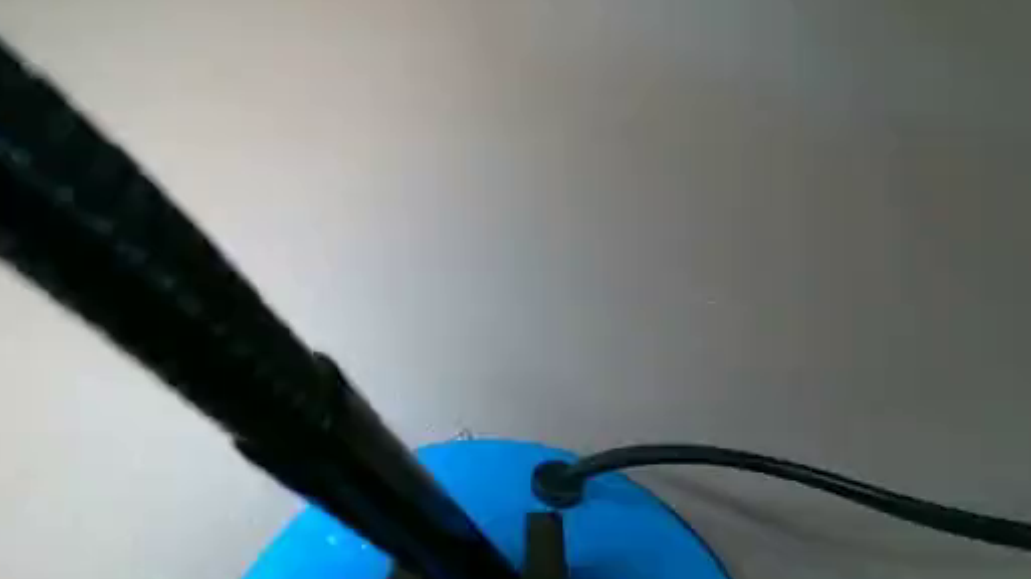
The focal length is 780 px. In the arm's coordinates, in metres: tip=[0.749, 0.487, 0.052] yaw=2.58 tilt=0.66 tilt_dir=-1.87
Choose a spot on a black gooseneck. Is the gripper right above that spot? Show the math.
Black gooseneck: at (340, 445)
Going straight down, the gripper lands at: (490, 547)
Error right in the picture ≈ 0.011 m (measured parallel to the ground, though from here the point appears left of the landing spot)
Error up in the picture ≈ -0.007 m (measured parallel to the ground, though from here the point appears above the landing spot)
Picture right, in the arm's axes = (cos(yaw), sin(yaw)) = (cos(2.58), sin(2.58)) = (-0.846, 0.533)
Picture up, in the arm's axes = (-sin(yaw), cos(yaw)) = (-0.533, -0.846)
Move = error right × picture right + error up × picture up = 0.011 × (-0.846, 0.533) + (-0.007) × (-0.533, -0.846) = (-0.006, 0.012) m
New position = tip + move = (0.749, 0.487) + (-0.006, 0.012) = (0.743, 0.499) m
Distance to move = √((-0.006)² + 0.012²) = 0.013 m
Lined up (within 0.02 m)? 0.013 < 0.02, so yes
